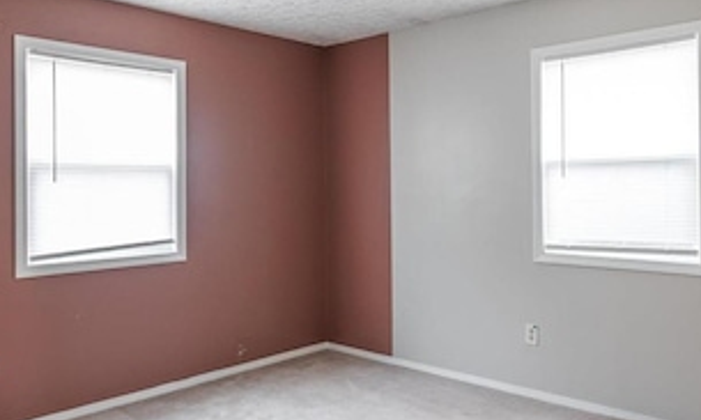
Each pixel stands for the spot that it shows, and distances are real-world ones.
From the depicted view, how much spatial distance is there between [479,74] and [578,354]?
1899 mm

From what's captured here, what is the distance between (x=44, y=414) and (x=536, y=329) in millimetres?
2926

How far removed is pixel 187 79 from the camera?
4.47m

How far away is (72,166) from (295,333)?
7.03ft

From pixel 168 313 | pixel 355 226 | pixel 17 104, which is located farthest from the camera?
pixel 355 226

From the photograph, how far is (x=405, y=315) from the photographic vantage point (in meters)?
4.82

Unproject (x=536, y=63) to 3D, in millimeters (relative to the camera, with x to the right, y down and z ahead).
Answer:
(1163, -913, 3971)

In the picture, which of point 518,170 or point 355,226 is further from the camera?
point 355,226

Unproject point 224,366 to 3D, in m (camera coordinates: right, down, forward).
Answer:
(-0.88, 1.11, 4.69)

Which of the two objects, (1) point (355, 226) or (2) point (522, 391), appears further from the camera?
(1) point (355, 226)

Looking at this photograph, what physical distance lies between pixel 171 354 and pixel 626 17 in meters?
3.50

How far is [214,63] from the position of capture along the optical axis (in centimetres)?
464

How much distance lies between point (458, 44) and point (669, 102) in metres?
1.49

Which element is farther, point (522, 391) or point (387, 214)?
point (387, 214)

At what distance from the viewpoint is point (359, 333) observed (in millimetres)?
5188

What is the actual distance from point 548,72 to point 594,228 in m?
1.00

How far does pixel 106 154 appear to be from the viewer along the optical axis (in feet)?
13.5

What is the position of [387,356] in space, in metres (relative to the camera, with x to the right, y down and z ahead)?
(0.29, 1.12, 4.97)

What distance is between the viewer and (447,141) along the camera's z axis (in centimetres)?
452

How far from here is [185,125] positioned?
176 inches

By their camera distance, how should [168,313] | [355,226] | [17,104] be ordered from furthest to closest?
[355,226]
[168,313]
[17,104]

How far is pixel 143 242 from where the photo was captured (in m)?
4.32

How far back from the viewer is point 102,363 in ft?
13.3
